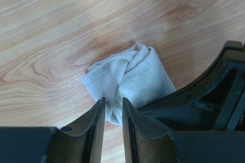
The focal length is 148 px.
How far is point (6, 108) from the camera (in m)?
0.181
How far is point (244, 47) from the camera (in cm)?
9.9
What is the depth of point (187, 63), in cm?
17.4
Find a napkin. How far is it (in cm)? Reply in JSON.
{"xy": [130, 75], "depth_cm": 14.8}
